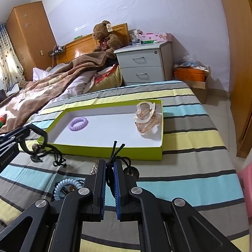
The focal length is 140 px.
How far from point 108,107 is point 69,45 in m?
1.972

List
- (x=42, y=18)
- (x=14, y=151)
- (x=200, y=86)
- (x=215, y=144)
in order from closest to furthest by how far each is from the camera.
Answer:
(x=14, y=151), (x=215, y=144), (x=200, y=86), (x=42, y=18)

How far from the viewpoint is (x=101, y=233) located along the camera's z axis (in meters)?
0.139

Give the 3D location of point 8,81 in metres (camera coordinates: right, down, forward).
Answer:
(-2.247, -0.914, 1.856)

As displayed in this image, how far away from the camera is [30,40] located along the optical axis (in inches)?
60.16

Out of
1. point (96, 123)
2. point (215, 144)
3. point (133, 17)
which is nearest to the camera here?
point (215, 144)

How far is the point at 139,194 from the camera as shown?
71 millimetres

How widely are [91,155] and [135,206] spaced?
0.651ft

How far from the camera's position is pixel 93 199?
6.7cm

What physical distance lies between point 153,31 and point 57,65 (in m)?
1.552

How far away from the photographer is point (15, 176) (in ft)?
0.779

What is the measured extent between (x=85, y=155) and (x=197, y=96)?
121.5 centimetres

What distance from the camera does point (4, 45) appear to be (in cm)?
154.7

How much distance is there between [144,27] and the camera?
3.942 feet

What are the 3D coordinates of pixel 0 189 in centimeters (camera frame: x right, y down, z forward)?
(-29.7, 15.7, 20.3)

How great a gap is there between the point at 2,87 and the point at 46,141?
111.31 inches

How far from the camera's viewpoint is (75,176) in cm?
22.5

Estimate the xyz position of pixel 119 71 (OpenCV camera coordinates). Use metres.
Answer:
(-0.051, -0.487, 1.174)

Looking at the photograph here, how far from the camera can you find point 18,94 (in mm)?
1518

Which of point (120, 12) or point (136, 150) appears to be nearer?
point (136, 150)

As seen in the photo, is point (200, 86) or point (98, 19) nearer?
point (200, 86)

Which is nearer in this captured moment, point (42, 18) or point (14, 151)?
point (14, 151)

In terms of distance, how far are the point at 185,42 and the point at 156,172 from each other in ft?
4.567
